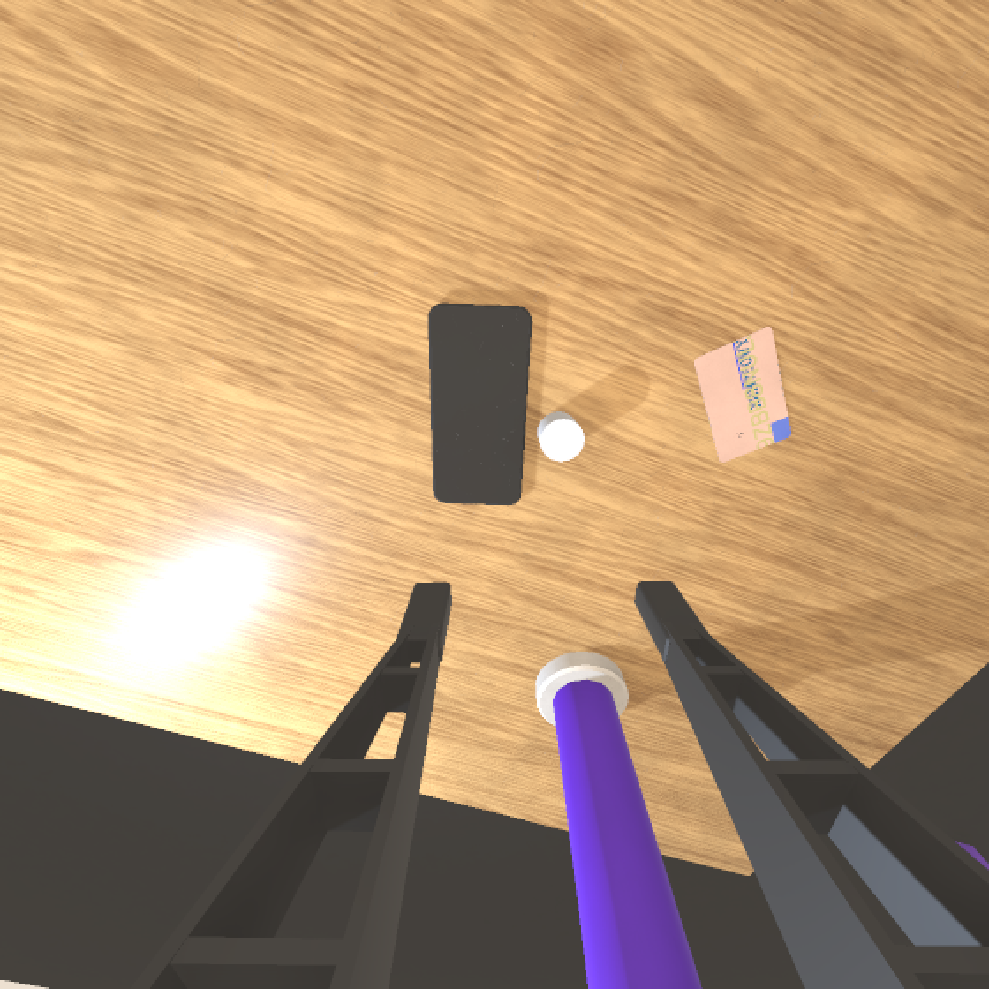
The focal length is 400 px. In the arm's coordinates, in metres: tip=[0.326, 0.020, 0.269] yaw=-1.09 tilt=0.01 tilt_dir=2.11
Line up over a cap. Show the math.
Cap: pixel (560, 437)
Where the gripper would land: (517, 419)
Error right in the image ≈ 0.030 m
Error up in the image ≈ -0.009 m
Image right, in the arm's axes = (cos(yaw), sin(yaw)) = (cos(-1.09), sin(-1.09)) = (0.462, -0.887)
Image up, in the arm's axes = (-sin(yaw), cos(yaw)) = (0.887, 0.462)
Move = error right * image right + error up * image up = 0.030 * (0.462, -0.887) + (-0.009) * (0.887, 0.462) = (0.006, -0.031) m
Target = tip + move = (0.326, 0.020) + (0.006, -0.031) = (0.332, -0.011) m
Length of the move = sqrt(0.006^2 + (-0.031)^2) = 0.032 m
Lined up already (within 0.02 m)? 0.032 >= 0.02, so no
